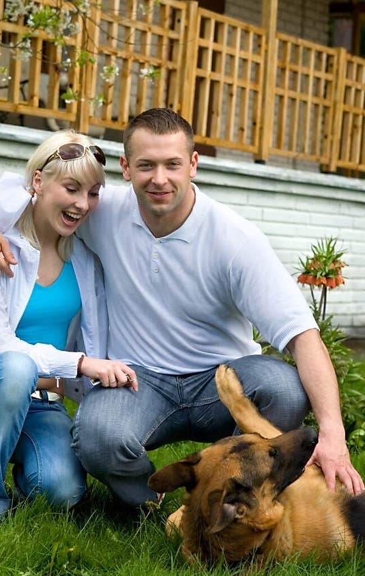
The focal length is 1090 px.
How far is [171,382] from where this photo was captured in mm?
4325

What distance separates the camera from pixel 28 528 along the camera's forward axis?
12.9 feet

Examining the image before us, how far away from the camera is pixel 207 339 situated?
4.34 m

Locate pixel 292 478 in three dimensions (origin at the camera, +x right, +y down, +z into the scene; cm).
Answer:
(35, 61, 356)

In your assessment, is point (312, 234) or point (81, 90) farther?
point (312, 234)

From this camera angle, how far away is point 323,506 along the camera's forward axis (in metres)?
3.82

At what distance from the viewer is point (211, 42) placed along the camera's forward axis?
901 cm

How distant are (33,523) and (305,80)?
506 inches

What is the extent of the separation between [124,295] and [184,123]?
726 mm

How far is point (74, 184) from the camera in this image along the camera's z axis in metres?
4.15

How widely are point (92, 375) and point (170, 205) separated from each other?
706 millimetres

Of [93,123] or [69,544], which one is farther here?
[93,123]

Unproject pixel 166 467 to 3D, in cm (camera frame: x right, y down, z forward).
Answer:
(-5, 58, 359)

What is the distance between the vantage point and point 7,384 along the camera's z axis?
3916 mm

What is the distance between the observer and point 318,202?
10.4 m

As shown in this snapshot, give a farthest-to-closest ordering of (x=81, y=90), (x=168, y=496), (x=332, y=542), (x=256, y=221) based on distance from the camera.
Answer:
1. (x=256, y=221)
2. (x=81, y=90)
3. (x=168, y=496)
4. (x=332, y=542)

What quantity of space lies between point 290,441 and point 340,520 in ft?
1.49

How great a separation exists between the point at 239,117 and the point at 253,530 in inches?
250

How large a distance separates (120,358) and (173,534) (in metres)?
0.78

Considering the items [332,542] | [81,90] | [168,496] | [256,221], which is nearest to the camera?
[332,542]

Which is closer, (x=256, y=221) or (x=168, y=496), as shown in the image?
(x=168, y=496)

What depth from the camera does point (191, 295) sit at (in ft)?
13.9

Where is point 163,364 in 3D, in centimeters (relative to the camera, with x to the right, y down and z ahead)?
(-8, 30, 432)
